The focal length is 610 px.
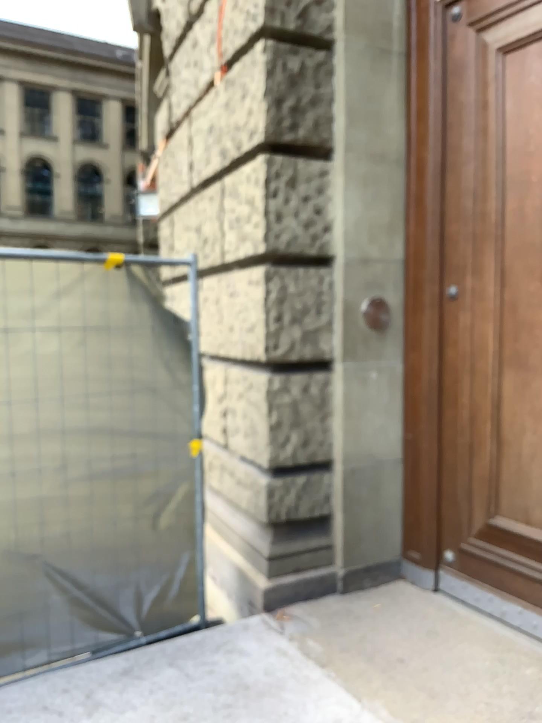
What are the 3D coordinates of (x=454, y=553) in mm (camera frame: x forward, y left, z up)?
(2930, -870, -926)

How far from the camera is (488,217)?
8.83 ft

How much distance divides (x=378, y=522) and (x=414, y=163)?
5.95 ft

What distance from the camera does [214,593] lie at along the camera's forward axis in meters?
3.08

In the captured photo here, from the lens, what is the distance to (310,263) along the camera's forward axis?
2.95 m

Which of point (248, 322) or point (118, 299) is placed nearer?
point (118, 299)

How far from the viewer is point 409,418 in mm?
3133

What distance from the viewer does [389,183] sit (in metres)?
3.04

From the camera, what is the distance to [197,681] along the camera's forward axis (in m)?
2.36

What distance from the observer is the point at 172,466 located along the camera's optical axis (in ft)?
10.1

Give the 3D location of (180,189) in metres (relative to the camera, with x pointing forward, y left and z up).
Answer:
(4.05, 0.60, 1.12)

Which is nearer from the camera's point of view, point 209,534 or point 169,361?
point 169,361

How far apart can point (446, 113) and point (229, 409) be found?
5.84 feet

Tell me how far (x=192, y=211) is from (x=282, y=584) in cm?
224

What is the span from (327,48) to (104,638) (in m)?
2.99

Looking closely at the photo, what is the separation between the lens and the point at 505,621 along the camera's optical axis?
268cm

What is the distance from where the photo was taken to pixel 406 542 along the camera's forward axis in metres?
3.16

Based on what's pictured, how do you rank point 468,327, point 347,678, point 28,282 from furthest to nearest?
1. point 468,327
2. point 28,282
3. point 347,678

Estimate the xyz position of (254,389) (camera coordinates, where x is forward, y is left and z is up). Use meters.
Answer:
(3.03, 0.09, -0.15)

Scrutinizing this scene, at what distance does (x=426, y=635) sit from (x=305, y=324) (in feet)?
4.82

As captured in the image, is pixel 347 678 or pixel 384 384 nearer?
pixel 347 678

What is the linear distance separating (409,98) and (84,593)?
2877 mm

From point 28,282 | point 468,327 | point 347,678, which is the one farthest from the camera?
point 468,327
